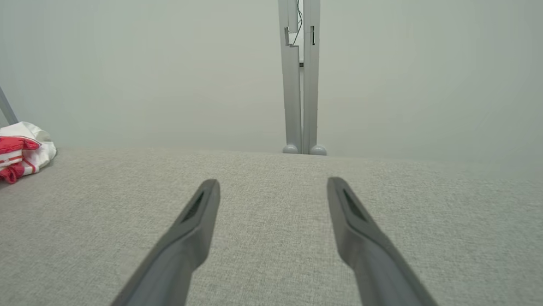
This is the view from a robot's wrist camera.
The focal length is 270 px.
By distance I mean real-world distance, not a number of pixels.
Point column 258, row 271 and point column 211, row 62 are 54.3 cm apart.
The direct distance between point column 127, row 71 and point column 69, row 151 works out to 34.4 cm.
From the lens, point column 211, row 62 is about 62.6 cm away.
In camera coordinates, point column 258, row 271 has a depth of 18.7 cm.
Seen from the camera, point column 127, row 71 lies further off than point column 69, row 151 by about 26.9 cm.
